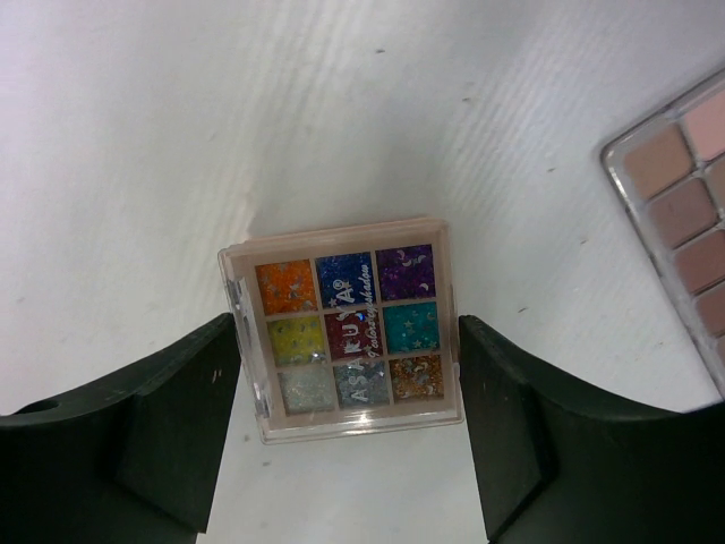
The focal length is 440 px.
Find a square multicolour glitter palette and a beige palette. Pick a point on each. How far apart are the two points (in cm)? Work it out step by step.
Square multicolour glitter palette: at (343, 311), depth ≈ 14.4 cm
Beige palette: at (665, 167), depth ≈ 14.1 cm
Difference in the image plane ≈ 11.3 cm
Depth difference = 14.4 − 14.1 = 0.3 cm
Straight-line distance = √(difference in the image plane² + depth difference²) = √(11.3² + 0.3²) = 11.3 cm
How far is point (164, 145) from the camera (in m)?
0.14
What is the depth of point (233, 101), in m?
0.14
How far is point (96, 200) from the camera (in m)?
0.15
